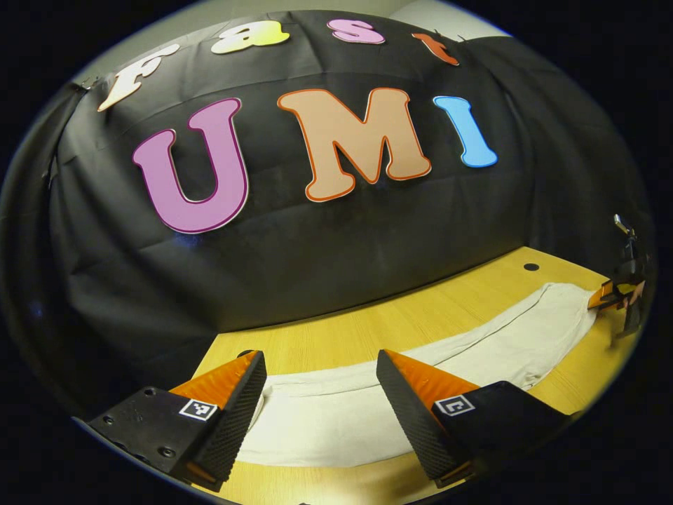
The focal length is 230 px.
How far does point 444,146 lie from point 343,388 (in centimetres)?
66.5

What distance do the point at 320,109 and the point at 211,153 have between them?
0.259 m

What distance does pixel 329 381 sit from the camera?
331 millimetres

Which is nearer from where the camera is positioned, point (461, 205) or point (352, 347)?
point (352, 347)

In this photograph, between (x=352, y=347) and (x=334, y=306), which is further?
(x=334, y=306)

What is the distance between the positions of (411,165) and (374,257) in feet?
0.902

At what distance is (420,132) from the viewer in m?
0.469

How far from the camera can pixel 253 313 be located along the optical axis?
52.7cm

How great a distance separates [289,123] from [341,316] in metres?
0.534

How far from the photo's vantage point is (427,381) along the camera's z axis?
9.1 centimetres

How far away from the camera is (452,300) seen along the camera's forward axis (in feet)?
1.647

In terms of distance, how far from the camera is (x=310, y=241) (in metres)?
0.497

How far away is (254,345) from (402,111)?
764mm

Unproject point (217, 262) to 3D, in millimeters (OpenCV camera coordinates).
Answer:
(-271, 25, 462)

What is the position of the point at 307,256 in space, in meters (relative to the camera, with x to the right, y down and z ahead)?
(-0.066, 0.010, 0.507)

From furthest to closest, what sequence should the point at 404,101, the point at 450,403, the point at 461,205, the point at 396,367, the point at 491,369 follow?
the point at 461,205
the point at 404,101
the point at 491,369
the point at 396,367
the point at 450,403

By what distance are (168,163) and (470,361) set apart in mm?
747

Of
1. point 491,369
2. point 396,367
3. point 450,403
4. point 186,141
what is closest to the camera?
point 450,403

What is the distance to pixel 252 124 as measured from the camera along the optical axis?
0.377 meters

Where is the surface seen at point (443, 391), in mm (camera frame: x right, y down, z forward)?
(53, 74, 79)

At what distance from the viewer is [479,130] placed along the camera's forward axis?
1.618 ft

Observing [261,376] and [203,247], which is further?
[203,247]

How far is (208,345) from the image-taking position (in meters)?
0.526
